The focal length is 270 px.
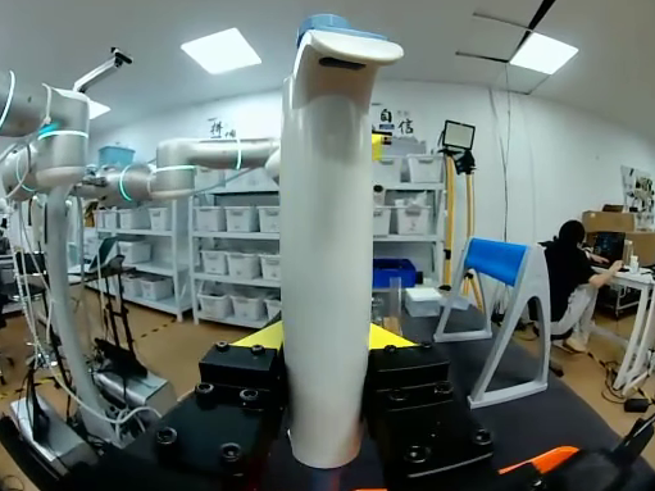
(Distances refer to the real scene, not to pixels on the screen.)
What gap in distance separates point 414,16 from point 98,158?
13.391 ft

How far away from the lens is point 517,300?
1.061 feet

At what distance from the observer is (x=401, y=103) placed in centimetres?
251.0

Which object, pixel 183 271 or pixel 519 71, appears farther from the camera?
pixel 183 271

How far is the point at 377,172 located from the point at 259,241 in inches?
55.86

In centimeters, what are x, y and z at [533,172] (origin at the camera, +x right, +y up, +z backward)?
(234.8, 77.1, -232.8)

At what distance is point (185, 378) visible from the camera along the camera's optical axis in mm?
1514

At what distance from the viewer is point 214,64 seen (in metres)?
2.04

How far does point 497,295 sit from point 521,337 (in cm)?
61.0

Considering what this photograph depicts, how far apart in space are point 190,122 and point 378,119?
2378 mm

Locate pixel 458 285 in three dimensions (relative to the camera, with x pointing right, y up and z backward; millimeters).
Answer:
(319, -102, -605)

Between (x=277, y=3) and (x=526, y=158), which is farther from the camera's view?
(x=526, y=158)

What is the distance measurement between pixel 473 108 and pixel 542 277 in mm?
2875

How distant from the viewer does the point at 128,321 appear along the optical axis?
2.27 meters

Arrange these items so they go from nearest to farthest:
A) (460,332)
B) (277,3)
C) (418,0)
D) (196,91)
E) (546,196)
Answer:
(460,332) < (418,0) < (277,3) < (546,196) < (196,91)

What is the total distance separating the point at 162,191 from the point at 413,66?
102.06 inches

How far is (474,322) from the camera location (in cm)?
71.8

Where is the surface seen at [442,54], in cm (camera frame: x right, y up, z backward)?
(109.2, 175.3, -189.0)

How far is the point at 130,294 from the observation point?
107.87 inches

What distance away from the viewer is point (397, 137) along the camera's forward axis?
2.55m

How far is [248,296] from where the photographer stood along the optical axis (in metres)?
2.62

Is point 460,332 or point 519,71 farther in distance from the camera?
point 519,71

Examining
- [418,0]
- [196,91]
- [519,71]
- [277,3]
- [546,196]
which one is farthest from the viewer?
[196,91]
